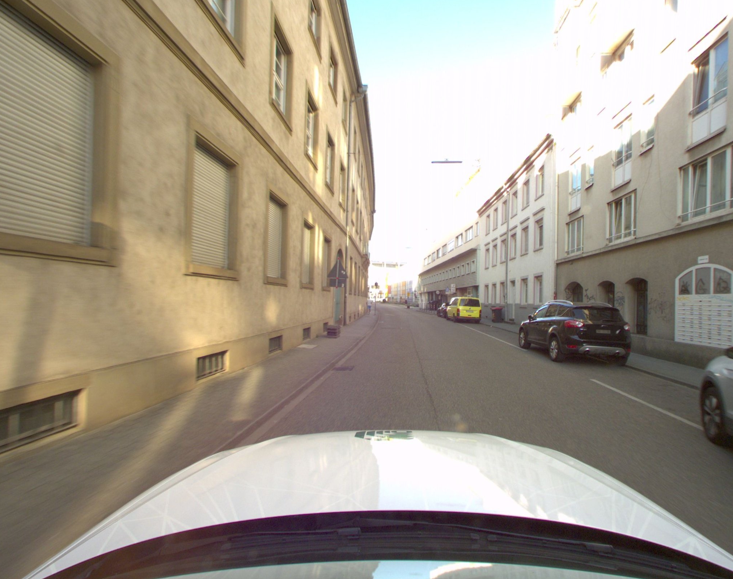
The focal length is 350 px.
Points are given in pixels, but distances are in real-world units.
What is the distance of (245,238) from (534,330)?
9046 mm

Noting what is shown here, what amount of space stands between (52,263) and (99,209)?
865 mm

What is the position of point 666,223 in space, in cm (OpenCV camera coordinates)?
(846, -183, 962)

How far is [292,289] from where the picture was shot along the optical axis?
10470 millimetres

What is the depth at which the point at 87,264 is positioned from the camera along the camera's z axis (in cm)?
387

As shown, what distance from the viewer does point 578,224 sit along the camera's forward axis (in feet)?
49.6

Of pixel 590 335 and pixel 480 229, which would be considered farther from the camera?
pixel 480 229

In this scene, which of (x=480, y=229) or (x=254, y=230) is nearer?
(x=254, y=230)

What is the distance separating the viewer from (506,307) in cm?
2441

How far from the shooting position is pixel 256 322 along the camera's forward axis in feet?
26.0

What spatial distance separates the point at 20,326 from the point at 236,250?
3.94 meters

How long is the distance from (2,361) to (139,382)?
62.0 inches

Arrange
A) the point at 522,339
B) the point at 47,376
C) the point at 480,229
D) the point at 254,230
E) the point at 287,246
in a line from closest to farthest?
the point at 47,376 < the point at 254,230 < the point at 287,246 < the point at 522,339 < the point at 480,229

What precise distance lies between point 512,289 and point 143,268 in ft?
76.3

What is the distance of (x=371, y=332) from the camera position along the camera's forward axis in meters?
16.2

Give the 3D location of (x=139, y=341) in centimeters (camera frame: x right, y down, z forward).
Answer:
(-289, 66, 458)

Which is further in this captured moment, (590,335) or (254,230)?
(590,335)

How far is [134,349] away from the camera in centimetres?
452

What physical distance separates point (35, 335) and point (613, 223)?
49.9 ft

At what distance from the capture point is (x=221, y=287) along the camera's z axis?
6.49 metres

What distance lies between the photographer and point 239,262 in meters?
7.08

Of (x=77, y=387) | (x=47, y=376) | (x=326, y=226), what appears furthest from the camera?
(x=326, y=226)

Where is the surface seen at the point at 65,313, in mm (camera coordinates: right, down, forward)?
(-3028, 243, 3643)
